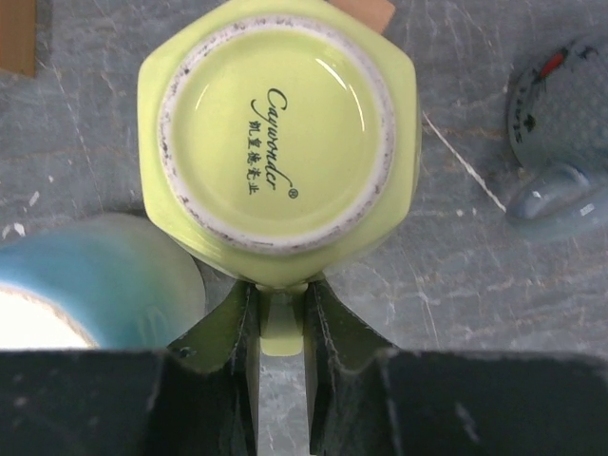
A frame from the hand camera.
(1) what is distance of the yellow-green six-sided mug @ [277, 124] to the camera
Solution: about 8.1cm
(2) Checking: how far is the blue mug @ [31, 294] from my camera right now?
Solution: about 10.9cm
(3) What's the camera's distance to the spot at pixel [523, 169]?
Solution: about 19.9cm
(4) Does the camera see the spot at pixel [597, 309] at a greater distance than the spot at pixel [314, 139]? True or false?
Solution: true
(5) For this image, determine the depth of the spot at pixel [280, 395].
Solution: about 21.3cm
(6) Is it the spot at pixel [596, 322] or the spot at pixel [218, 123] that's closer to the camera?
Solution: the spot at pixel [218, 123]
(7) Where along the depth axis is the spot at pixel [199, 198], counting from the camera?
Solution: about 7.9cm
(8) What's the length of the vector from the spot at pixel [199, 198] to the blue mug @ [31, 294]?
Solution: about 6.6cm
